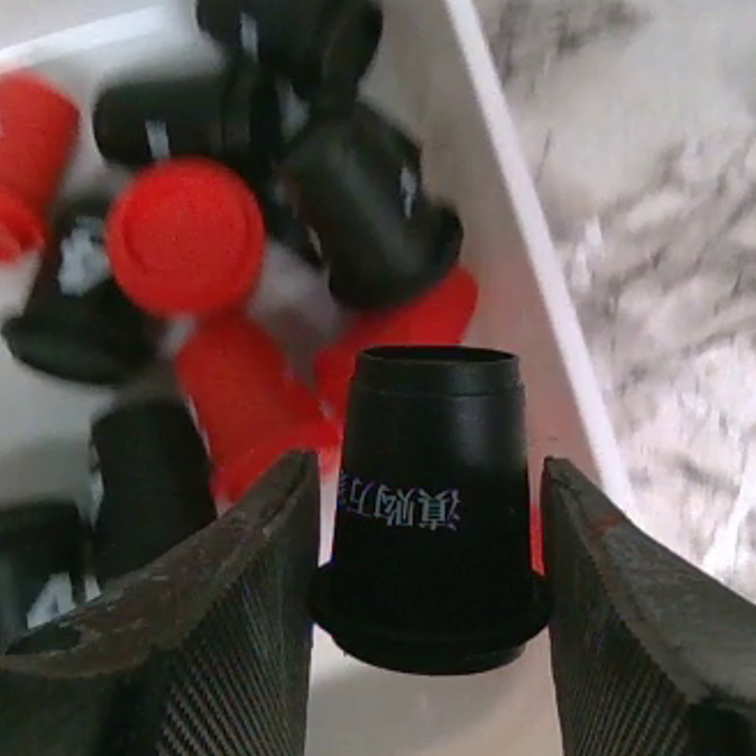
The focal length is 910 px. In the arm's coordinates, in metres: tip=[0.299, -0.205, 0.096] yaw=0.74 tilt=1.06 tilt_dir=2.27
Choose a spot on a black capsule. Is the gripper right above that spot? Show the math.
Black capsule: at (427, 501)
Spot straight below the gripper: (408, 473)
Offset right in the picture ≈ 0.002 m
Offset up in the picture ≈ -0.006 m
Picture right, in the arm's axes = (cos(yaw), sin(yaw)) = (cos(0.74), sin(0.74)) = (0.738, 0.674)
Picture up, in the arm's axes = (-sin(yaw), cos(yaw)) = (-0.674, 0.738)
Move = offset right * picture right + offset up * picture up = 0.002 * (0.738, 0.674) + (-0.006) * (-0.674, 0.738) = (0.006, -0.003) m
Target = tip + move = (0.299, -0.205) + (0.006, -0.003) = (0.305, -0.208) m
Distance to move = sqrt(0.006^2 + (-0.003)^2) = 0.007 m
Lined up (within 0.02 m)? 0.007 < 0.02, so yes
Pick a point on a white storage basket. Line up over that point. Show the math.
White storage basket: at (492, 155)
Spot straight below the gripper: (408, 473)
Offset right in the picture ≈ 0.019 m
Offset up in the picture ≈ 0.070 m
Picture right, in the arm's axes = (cos(yaw), sin(yaw)) = (cos(0.74), sin(0.74)) = (0.738, 0.674)
Picture up, in the arm's axes = (-sin(yaw), cos(yaw)) = (-0.674, 0.738)
Move = offset right * picture right + offset up * picture up = 0.019 * (0.738, 0.674) + 0.070 * (-0.674, 0.738) = (-0.033, 0.064) m
Target = tip + move = (0.299, -0.205) + (-0.033, 0.064) = (0.266, -0.141) m
Distance to move = sqrt((-0.033)^2 + 0.064^2) = 0.072 m
Already lined up (within 0.02 m)? 0.072 >= 0.02, so no
